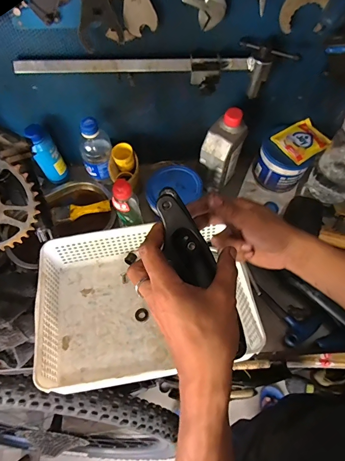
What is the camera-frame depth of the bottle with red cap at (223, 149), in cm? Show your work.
Edge pixels: (237, 107), (207, 191)
Actual span across the line of sight ~ 17.0 cm
Apparent span = sqrt((237 - 207)**2 + (191 - 107)**2) = 89 px
Focal length ~ 340 px
Depth = focal length * actual span / apparent span = 340 * 17.0 / 89 = 64.9 cm
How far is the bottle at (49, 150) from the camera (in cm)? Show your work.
Edge pixels: (29, 125), (62, 183)
Actual span across the line of sight ~ 13.3 cm
Apparent span = sqrt((62 - 29)**2 + (183 - 125)**2) = 67 px
Depth = focal length * actual span / apparent span = 340 * 13.3 / 67 = 67.5 cm
